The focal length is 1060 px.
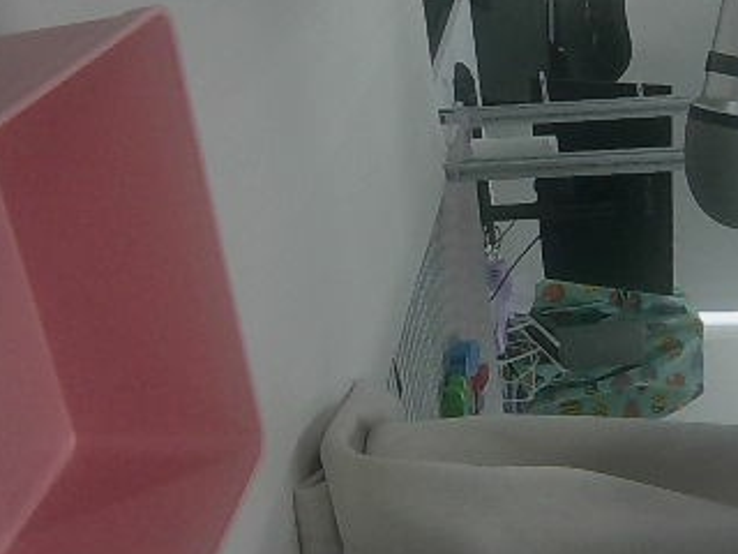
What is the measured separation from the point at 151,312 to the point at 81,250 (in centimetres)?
4.1

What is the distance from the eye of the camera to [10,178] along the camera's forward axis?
0.470 m

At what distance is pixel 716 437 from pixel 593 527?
11.3 centimetres

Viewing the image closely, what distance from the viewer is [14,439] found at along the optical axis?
485 mm

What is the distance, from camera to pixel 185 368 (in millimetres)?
507

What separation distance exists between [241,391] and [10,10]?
19.7 cm

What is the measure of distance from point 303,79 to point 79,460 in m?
0.430

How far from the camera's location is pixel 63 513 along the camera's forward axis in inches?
19.64

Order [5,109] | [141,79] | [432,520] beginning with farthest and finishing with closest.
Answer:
[432,520] → [141,79] → [5,109]

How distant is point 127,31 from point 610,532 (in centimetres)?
54.0

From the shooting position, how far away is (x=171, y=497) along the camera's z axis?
504mm

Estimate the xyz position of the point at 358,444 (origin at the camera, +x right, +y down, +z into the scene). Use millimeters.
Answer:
(-7, 133, 877)

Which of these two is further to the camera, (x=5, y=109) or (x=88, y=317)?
(x=88, y=317)

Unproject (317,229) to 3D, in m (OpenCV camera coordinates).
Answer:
(-0.042, -0.040, 0.886)

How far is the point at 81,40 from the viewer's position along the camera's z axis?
1.231 ft

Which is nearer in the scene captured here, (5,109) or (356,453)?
(5,109)

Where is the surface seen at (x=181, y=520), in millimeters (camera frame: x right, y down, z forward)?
(-82, 106, 491)

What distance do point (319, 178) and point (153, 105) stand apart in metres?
0.457

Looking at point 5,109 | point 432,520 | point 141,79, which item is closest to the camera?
point 5,109

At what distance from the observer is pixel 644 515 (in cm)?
77.8

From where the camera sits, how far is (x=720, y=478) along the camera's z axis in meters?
0.768

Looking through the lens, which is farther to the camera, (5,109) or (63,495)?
(63,495)

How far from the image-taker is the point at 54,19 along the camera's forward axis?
49.4cm
